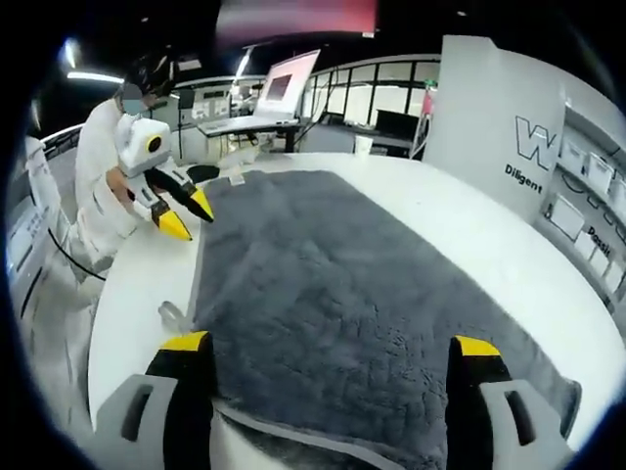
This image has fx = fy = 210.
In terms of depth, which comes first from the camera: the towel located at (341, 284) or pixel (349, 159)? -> towel located at (341, 284)
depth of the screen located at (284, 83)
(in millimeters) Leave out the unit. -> 537
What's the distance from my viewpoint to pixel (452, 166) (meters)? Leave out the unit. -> 2.159
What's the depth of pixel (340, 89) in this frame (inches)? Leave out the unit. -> 170.7
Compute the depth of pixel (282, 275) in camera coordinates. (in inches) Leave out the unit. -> 8.3
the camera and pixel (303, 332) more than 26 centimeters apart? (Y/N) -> N
